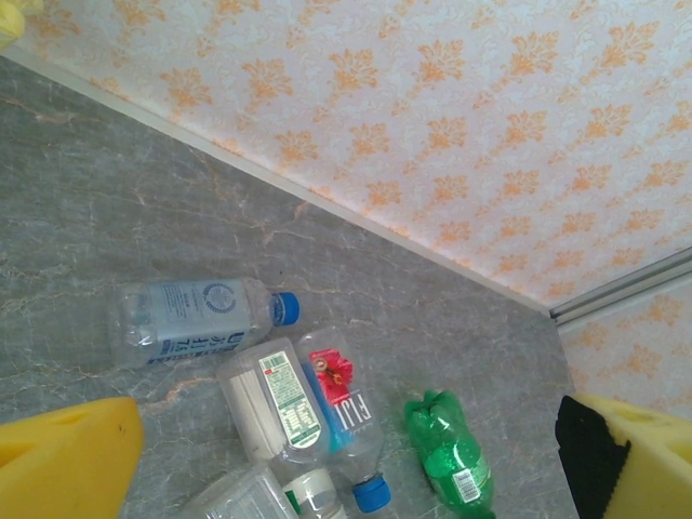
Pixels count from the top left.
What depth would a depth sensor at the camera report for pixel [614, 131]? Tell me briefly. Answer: The range from the camera to pixel [614, 131] is 0.516 m.
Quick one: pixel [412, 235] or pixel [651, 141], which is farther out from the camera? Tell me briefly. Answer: Of pixel [651, 141] and pixel [412, 235], the one with the larger depth is pixel [412, 235].
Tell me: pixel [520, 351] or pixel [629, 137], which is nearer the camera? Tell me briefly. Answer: Of the two, pixel [520, 351] and pixel [629, 137], the one nearest the camera is pixel [629, 137].
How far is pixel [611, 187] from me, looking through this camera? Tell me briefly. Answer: The distance from the camera to pixel [611, 187] is 0.590 m.
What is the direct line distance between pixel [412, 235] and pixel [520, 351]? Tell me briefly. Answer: The segment joining pixel [412, 235] and pixel [520, 351] has a length of 0.256 m.
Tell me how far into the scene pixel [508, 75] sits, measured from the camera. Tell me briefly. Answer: From where the picture was taken, pixel [508, 75] is about 0.462 m away.
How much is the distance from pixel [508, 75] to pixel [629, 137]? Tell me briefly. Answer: Measured point to point, pixel [508, 75] and pixel [629, 137] are 0.193 m apart.
